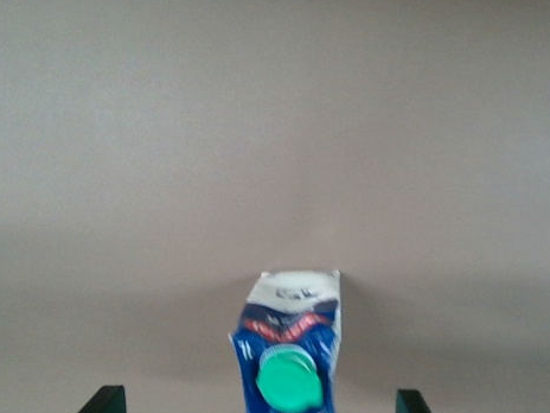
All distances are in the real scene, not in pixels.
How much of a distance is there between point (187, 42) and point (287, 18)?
9.7cm

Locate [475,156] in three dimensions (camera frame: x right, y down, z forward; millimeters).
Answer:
(184, -46, 413)

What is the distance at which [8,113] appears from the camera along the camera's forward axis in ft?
1.56

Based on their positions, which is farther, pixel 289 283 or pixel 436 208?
pixel 436 208

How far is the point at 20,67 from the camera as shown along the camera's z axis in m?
0.47

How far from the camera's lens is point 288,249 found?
441 millimetres

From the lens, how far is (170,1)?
447 mm

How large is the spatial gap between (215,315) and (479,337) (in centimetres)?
25.6

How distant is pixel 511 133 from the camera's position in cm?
40.8

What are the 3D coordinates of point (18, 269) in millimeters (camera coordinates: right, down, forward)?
(-265, 66, 481)

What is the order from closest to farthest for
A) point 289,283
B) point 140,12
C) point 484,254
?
1. point 289,283
2. point 484,254
3. point 140,12

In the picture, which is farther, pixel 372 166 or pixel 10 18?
pixel 10 18

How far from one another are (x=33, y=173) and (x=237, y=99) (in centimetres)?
22.1

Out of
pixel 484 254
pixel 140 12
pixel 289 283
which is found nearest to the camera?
pixel 289 283

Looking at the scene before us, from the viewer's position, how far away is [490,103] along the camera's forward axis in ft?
1.34

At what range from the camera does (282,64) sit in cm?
43.5

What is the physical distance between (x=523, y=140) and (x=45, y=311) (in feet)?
1.63

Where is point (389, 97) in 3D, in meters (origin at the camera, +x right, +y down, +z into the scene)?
(0.105, -0.099, 0.422)

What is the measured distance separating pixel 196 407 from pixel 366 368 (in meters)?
0.18

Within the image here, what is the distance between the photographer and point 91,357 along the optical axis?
0.47m

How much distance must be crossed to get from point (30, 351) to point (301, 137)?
36.1 cm

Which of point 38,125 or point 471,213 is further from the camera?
point 38,125

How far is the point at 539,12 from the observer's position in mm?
401
